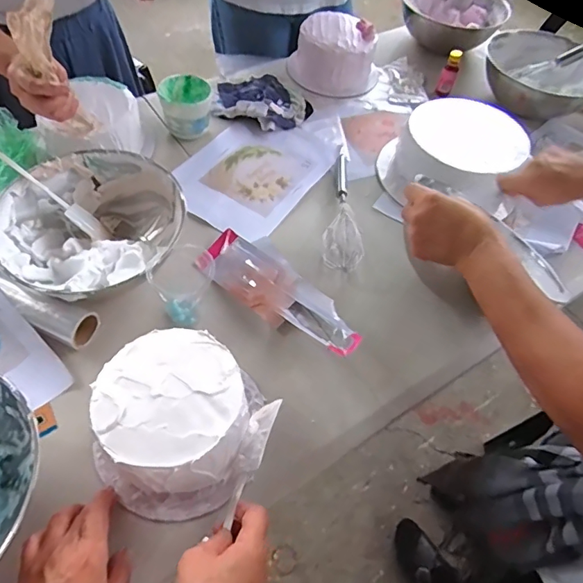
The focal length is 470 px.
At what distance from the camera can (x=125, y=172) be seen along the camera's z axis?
2.272ft

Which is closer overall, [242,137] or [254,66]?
[242,137]

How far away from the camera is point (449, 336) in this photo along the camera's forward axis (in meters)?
0.662

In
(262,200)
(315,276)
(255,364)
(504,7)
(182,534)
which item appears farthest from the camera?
(504,7)

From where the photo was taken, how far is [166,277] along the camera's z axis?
0.665m

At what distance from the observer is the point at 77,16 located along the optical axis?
910 mm

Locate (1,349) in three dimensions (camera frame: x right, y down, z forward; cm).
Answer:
(-36.8, 7.4, 58.6)

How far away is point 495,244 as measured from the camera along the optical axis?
0.481m

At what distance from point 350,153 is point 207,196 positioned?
28.8cm

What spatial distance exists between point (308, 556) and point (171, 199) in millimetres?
961

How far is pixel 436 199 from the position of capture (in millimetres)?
506

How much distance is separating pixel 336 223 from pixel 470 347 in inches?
10.14

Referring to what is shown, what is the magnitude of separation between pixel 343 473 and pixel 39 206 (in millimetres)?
992

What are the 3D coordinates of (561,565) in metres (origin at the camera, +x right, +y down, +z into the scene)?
(0.342, 0.348, 0.615)

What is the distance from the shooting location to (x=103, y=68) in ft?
3.300

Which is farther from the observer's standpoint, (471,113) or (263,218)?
(471,113)

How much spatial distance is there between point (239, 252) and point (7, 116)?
0.474 metres

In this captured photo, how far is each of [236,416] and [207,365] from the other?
0.209 ft

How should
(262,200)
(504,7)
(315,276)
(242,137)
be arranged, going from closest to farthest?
(315,276)
(262,200)
(242,137)
(504,7)

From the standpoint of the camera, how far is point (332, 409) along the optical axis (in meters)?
0.585

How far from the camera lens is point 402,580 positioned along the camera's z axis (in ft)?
3.801

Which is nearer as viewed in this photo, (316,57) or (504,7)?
(316,57)

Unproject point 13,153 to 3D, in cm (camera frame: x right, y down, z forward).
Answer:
(-46.1, -22.9, 75.8)
